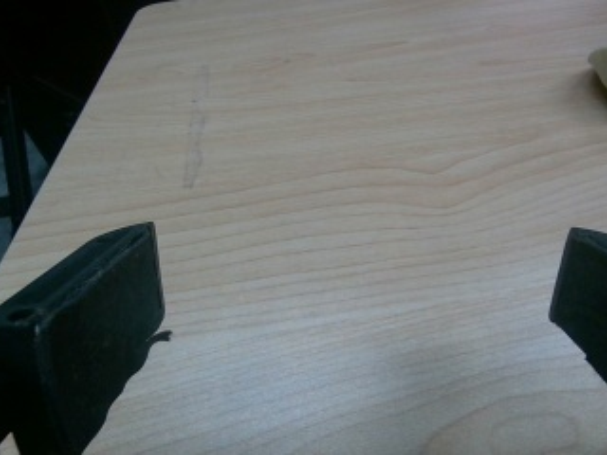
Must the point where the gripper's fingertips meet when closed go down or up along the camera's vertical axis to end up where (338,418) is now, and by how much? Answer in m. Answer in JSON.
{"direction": "down", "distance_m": 0.049}

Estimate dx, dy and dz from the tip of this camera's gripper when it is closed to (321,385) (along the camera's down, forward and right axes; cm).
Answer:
(4.2, 1.7, -0.8)

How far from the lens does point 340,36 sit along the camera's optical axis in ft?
1.11

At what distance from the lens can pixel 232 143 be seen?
0.24 meters

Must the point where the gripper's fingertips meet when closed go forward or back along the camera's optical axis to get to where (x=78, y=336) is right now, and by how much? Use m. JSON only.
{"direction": "back", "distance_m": 0.049}

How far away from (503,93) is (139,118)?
23.0 cm

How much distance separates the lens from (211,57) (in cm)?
33.3

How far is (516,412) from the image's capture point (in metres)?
0.12

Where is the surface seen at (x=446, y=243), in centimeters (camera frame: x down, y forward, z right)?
(0.7, 16.6, 5.8)

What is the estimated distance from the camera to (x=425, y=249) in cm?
16.5

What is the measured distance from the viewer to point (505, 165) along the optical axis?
0.20 metres

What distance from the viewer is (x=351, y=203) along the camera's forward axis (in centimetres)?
18.9

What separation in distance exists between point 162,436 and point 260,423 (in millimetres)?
30

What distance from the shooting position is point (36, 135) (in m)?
1.16

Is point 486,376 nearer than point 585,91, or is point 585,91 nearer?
point 486,376

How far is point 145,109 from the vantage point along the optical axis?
280 mm

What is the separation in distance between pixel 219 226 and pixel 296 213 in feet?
0.12

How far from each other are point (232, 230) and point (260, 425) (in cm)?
8.7

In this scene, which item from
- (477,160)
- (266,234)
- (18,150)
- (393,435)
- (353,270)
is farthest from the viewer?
(18,150)

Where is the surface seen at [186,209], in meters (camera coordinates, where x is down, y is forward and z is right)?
(-0.009, 0.199, -0.056)

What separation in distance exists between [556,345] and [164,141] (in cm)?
22.2

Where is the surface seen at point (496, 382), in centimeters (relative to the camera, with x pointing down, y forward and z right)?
(4.7, 12.4, 5.9)

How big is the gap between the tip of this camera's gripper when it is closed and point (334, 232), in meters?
0.07

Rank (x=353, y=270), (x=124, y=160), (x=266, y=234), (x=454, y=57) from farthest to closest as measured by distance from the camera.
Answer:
1. (x=454, y=57)
2. (x=124, y=160)
3. (x=266, y=234)
4. (x=353, y=270)

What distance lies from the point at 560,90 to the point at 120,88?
299 mm

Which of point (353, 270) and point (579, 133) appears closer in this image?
point (353, 270)

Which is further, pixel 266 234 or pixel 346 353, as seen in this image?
pixel 266 234
